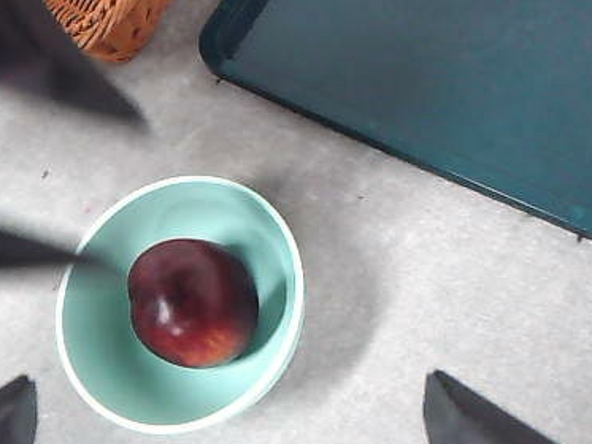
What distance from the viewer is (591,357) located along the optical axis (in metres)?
0.323

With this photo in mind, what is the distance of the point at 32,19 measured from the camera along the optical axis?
224 mm

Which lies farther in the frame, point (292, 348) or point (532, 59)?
point (532, 59)

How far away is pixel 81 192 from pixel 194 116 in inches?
3.22

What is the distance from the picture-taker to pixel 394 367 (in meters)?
0.340

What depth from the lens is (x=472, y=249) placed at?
1.155 feet

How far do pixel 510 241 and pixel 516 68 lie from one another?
0.306 ft

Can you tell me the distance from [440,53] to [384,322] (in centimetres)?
15.0

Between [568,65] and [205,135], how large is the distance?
194 mm

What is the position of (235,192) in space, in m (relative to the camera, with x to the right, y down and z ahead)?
(-0.028, -0.014, 0.336)

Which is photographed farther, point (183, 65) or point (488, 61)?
point (183, 65)

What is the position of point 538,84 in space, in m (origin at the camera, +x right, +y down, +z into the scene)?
(0.121, -0.069, 0.373)

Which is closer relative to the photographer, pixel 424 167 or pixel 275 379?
pixel 275 379

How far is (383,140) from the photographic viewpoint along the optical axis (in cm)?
37.7

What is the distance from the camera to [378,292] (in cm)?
35.5

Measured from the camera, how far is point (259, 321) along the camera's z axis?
355mm

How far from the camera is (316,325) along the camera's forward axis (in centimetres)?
35.6
